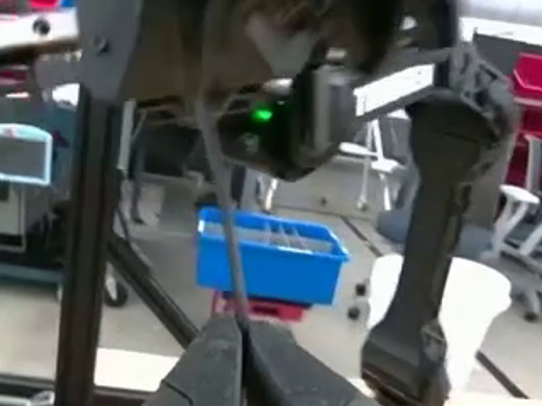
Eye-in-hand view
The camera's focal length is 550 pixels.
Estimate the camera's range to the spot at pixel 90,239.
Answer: 0.49 m
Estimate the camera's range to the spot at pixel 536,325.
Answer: 3.31 m
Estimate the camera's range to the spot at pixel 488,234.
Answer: 2.94 m
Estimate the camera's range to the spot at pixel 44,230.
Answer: 2.55 m
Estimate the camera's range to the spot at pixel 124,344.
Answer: 2.04 m
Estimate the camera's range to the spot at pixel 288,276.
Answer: 2.03 m
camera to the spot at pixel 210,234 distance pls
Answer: 2.01 m
